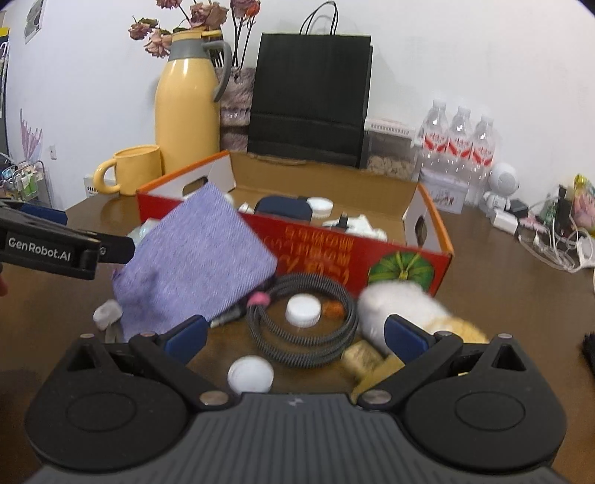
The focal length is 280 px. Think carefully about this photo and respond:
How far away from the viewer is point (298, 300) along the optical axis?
23.7 cm

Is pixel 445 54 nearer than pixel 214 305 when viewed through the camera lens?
No

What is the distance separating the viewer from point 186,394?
5.6 cm

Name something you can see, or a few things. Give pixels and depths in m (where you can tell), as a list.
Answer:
- purple cloth pouch [197,261]: 0.216 m
- coiled grey cable [301,350]
- white-and-yellow plush toy [405,309]
- white cap [303,310]: 0.229 m
- red cardboard box [335,242]: 0.231 m

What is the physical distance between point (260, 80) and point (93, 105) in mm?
855

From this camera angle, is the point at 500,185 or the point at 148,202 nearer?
the point at 148,202

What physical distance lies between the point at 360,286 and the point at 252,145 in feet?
1.591

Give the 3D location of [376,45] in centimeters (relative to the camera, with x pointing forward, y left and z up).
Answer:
(50.5, -18.7, 47.9)

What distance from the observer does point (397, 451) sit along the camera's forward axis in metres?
0.038

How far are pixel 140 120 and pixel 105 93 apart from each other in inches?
10.31

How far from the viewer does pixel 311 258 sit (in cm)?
24.5

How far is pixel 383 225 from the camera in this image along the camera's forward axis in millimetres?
408

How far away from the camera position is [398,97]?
555mm

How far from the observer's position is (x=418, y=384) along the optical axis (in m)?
0.060

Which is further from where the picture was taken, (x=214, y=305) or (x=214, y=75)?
(x=214, y=75)

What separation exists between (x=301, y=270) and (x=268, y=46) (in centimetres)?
52.7

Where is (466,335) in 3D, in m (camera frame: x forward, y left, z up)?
(0.148, -0.109, -0.055)

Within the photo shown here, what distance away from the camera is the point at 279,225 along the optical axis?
0.776ft
